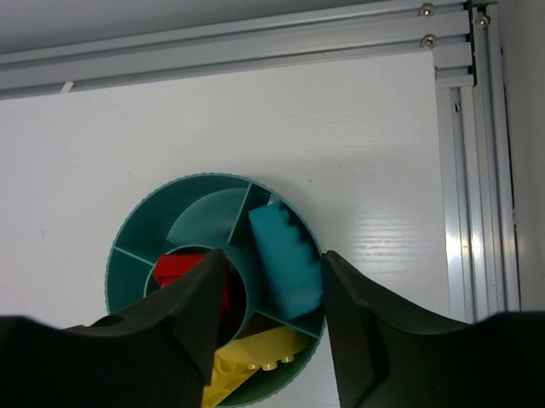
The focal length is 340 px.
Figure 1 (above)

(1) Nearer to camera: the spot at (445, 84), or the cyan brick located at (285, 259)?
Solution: The cyan brick located at (285, 259)
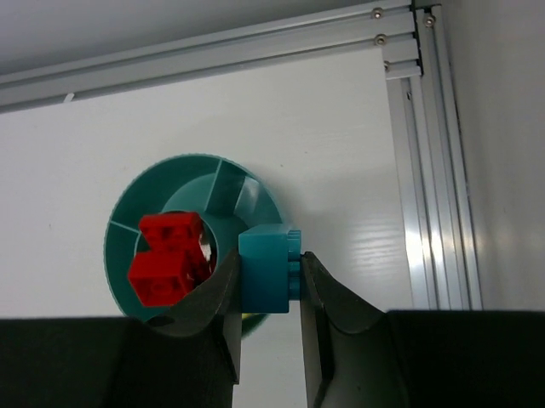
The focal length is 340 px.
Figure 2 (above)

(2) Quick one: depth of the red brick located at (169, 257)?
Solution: Roughly 0.208 m
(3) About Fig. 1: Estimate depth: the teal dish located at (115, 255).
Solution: Roughly 0.224 m
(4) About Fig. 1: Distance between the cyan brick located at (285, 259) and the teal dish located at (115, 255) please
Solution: Roughly 0.120 m
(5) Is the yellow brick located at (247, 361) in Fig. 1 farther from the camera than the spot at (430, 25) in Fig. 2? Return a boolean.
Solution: False
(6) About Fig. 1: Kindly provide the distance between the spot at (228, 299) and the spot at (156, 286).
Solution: Roughly 0.049 m
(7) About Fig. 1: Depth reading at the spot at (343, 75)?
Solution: Roughly 0.296 m
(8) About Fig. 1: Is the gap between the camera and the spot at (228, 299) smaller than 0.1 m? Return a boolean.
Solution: False
